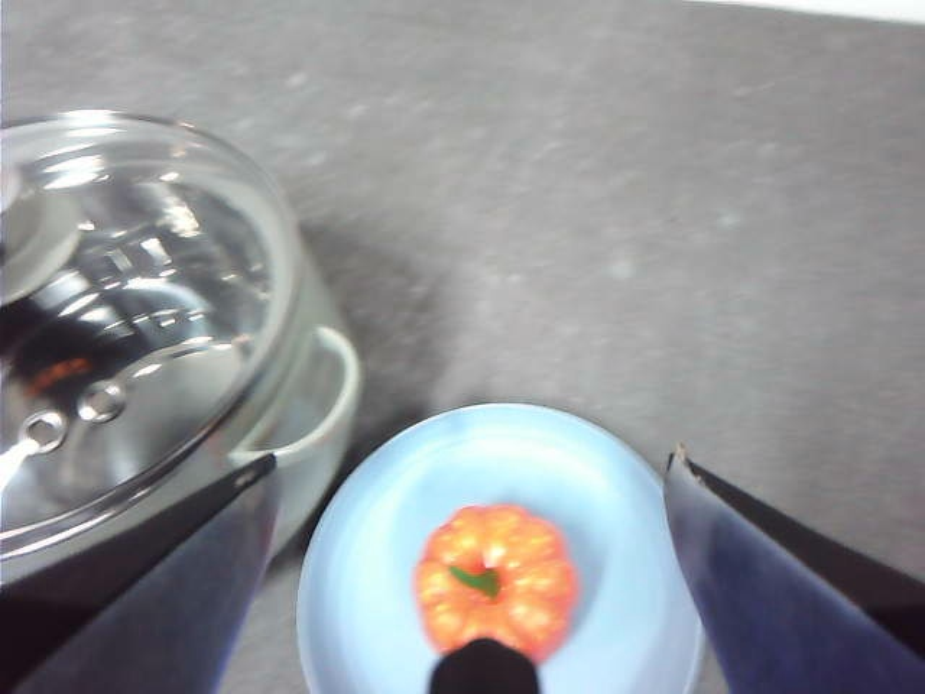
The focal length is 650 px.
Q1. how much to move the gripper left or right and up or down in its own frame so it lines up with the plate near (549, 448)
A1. It's 1.8 in right and 4.8 in down.

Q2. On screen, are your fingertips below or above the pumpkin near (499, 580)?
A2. The fingertips appear above the pumpkin near (499, 580) in the picture.

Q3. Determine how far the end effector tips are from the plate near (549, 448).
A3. Estimated at 9.9 in.

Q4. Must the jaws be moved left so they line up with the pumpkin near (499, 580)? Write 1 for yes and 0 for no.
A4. 0

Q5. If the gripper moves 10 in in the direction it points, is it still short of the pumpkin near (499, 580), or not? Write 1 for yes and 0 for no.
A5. 0

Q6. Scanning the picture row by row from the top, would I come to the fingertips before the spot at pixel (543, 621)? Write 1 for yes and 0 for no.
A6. 1.

